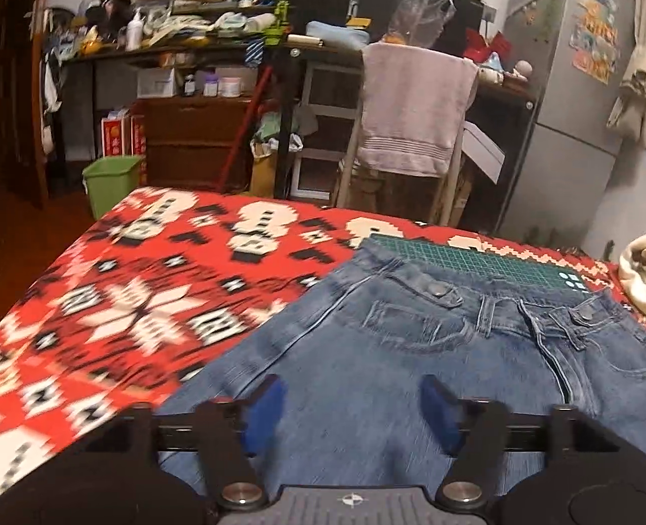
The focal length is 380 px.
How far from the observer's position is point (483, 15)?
1.532 meters

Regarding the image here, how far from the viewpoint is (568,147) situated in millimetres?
1292

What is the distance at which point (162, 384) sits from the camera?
8.23 inches

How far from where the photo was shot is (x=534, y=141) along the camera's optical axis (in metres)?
1.305

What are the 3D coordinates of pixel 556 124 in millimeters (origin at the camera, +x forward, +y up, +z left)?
(1255, 600, -952)

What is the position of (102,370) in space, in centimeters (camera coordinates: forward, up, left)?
(20.8, -6.7, 14.8)

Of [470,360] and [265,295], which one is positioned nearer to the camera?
[470,360]

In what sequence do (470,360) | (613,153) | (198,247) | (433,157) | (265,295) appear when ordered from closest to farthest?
(470,360) < (265,295) < (198,247) < (433,157) < (613,153)

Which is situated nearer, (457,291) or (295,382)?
(295,382)

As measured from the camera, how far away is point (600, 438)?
0.203ft

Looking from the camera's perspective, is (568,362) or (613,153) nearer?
(568,362)

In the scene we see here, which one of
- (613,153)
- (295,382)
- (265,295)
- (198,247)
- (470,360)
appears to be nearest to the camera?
(295,382)

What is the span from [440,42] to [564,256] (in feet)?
4.770

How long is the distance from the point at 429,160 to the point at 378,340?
2.905ft

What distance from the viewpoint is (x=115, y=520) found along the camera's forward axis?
0.042 m

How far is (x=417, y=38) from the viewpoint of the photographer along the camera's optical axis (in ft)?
4.589

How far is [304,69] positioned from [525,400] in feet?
4.943

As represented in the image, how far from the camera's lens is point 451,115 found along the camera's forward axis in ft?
3.159

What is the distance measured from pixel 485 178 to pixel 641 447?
5.087ft

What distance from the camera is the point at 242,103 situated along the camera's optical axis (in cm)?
141.8

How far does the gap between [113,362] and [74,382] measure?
3.2cm

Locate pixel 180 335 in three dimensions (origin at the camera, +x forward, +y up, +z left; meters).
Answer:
(0.247, -0.050, 0.101)

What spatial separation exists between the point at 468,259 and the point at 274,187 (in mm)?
1235
